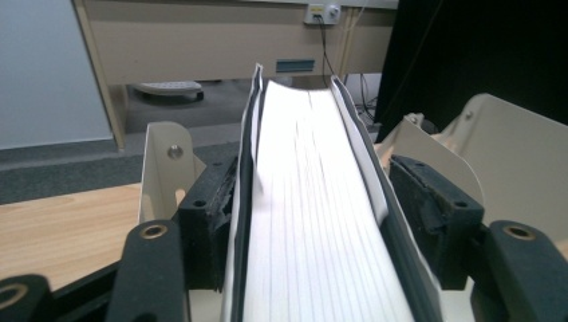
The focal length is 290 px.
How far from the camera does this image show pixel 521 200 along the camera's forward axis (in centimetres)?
26.5

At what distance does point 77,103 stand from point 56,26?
1.026 feet

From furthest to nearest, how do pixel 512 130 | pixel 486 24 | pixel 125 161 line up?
1. pixel 125 161
2. pixel 486 24
3. pixel 512 130

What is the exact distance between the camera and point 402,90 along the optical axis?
1.431m

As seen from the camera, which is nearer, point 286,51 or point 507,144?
point 507,144

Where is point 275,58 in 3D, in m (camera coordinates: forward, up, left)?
(1.453, 0.514, 0.045)

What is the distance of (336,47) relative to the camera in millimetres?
1534

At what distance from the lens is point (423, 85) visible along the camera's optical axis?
1.342 m

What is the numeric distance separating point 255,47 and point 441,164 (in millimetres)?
1303

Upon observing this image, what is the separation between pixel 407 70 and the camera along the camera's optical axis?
4.491ft

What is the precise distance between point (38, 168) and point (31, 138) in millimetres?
145

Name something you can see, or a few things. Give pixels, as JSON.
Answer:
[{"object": "book", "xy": [320, 222]}]

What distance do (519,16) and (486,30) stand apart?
0.345 ft

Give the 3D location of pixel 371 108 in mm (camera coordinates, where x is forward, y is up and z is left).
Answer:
(1919, 351, -578)

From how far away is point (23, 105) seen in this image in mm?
1176

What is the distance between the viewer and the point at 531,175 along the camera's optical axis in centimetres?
25.5

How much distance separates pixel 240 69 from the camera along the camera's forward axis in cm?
142.0

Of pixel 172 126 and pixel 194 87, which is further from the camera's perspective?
pixel 194 87
